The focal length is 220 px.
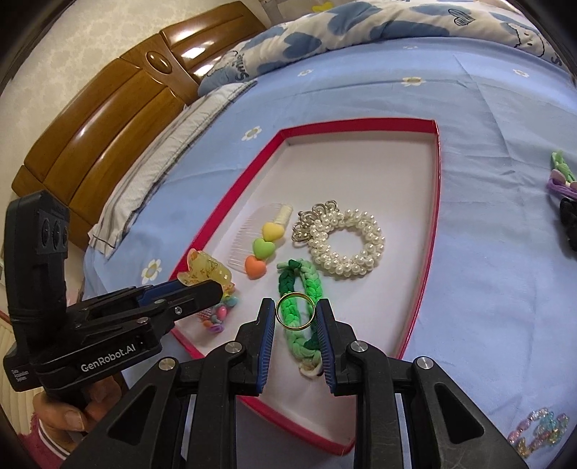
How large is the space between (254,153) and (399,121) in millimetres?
224

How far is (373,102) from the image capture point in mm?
269

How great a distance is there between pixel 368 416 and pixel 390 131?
0.853 ft

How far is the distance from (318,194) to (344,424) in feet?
0.646

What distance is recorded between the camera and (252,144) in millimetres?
353

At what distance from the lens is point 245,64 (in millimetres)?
639

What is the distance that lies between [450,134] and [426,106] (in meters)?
0.076

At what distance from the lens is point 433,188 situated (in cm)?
16.0

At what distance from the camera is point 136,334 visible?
8.0 centimetres

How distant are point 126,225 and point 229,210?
0.387 m

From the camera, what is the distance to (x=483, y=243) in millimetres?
119

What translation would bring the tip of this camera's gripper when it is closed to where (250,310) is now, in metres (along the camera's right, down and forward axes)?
(-0.036, 0.015, 0.046)

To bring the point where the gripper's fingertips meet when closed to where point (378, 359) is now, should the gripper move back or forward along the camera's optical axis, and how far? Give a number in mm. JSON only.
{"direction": "back", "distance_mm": 59}

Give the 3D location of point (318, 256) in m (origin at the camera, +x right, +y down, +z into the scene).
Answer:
(0.019, 0.006, 0.165)

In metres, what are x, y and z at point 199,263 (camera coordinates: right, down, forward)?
(-0.072, 0.012, 0.160)

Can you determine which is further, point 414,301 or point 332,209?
point 332,209

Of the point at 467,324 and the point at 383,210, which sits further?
the point at 383,210

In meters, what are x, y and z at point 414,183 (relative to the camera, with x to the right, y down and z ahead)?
(0.109, -0.058, 0.173)

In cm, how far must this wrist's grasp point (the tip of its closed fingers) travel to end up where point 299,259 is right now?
5.1

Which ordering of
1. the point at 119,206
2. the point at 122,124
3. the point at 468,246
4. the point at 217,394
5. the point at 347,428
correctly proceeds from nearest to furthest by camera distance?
the point at 217,394 < the point at 347,428 < the point at 468,246 < the point at 119,206 < the point at 122,124

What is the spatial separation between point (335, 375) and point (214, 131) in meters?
0.621

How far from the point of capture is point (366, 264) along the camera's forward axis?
14.4 centimetres

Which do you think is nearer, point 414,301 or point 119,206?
point 414,301

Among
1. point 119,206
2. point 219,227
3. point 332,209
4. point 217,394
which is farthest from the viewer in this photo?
point 119,206

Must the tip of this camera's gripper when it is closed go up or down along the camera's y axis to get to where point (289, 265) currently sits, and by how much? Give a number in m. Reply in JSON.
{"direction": "up", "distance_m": 0.023}

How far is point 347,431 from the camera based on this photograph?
0.096m

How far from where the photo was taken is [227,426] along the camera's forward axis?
4.4 cm
